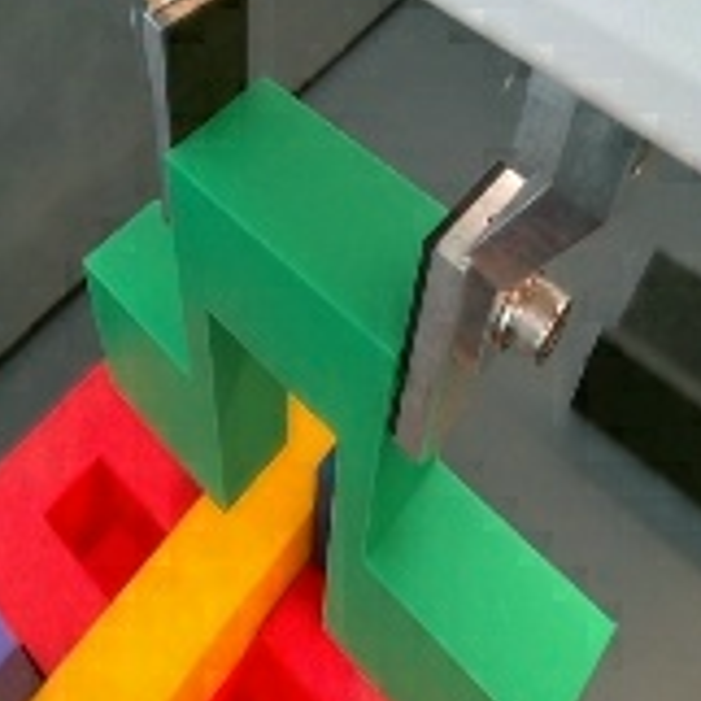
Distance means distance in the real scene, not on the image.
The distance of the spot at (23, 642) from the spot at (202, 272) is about 174 millimeters.
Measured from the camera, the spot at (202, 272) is 161 millimeters away.
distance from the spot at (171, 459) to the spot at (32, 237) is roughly 177 millimeters
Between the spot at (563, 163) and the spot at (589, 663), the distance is 99 millimeters.
